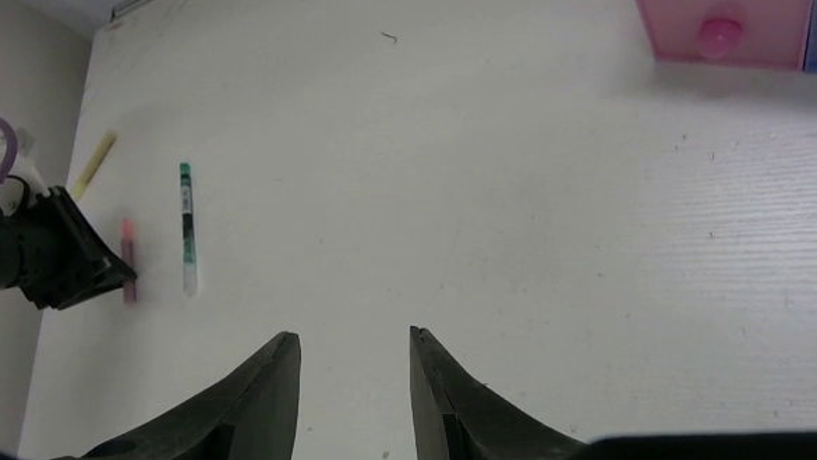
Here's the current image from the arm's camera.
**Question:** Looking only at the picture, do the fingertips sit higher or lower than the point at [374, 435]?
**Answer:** higher

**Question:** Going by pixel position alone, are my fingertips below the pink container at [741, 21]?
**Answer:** yes

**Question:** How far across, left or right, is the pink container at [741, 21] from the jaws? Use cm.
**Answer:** 18 centimeters right

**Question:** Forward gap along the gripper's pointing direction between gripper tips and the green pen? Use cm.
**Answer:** 28 centimeters

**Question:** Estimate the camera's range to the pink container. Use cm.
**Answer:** 26 centimeters

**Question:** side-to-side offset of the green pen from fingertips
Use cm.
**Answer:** 17 centimeters left

